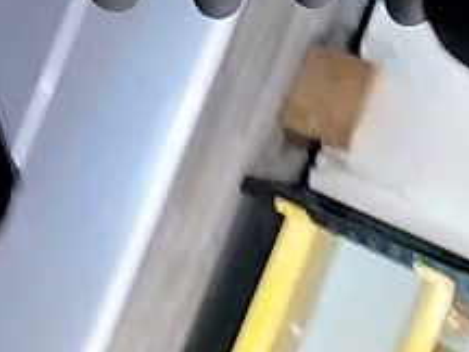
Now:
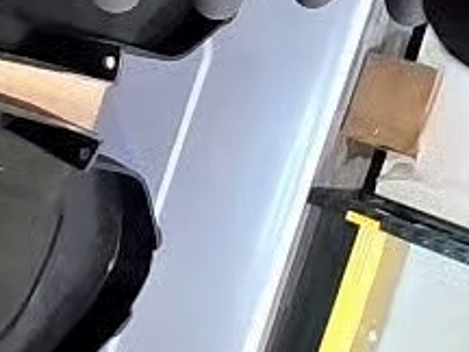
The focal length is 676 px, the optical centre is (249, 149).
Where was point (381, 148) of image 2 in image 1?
[316, 141]
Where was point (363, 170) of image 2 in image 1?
[300, 163]
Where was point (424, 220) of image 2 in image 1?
[354, 216]
